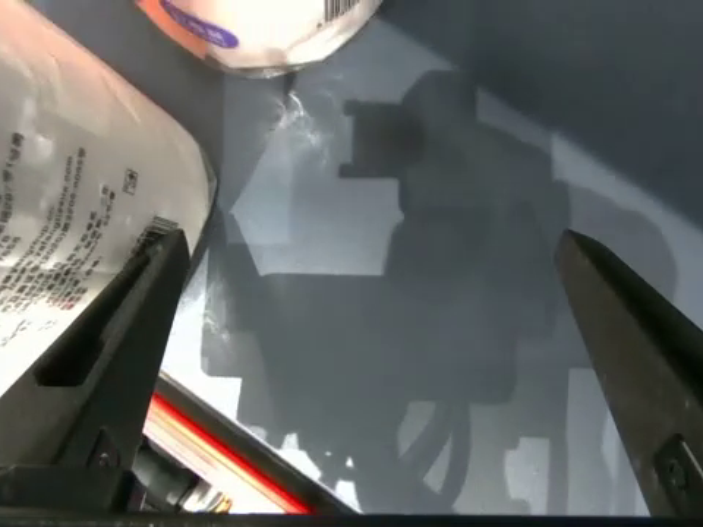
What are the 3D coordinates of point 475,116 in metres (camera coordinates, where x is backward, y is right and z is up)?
(-0.164, 0.042, 0.050)

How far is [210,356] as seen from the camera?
0.519 feet

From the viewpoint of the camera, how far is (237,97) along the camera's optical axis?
166 millimetres

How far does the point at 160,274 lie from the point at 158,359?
19mm

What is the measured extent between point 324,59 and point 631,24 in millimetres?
106

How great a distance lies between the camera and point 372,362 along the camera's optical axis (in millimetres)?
158

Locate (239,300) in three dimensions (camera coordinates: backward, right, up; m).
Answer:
(-0.160, -0.037, -0.013)

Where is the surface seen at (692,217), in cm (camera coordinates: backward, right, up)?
(-16.2, 11.2, 1.5)

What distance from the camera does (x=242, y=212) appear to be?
162mm

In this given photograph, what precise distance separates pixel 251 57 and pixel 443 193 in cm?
7.7

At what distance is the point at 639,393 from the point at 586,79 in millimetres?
117

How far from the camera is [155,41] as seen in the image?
168mm

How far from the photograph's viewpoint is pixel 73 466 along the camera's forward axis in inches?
2.68

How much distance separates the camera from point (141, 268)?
106mm

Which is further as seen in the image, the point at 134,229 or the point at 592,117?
the point at 592,117

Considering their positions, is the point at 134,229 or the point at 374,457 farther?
the point at 374,457

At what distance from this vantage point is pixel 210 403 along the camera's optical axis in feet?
0.516

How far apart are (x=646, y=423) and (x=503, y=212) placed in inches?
3.39

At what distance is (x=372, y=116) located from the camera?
164 millimetres

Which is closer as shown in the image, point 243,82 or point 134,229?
point 134,229

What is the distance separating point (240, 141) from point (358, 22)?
5.6cm
